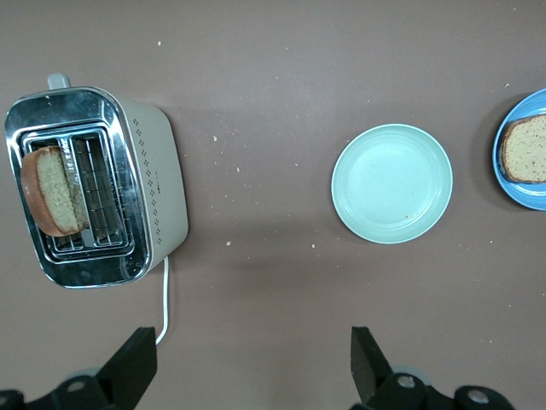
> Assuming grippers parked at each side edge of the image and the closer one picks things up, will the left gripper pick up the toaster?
yes
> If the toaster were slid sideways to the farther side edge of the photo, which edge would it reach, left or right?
right
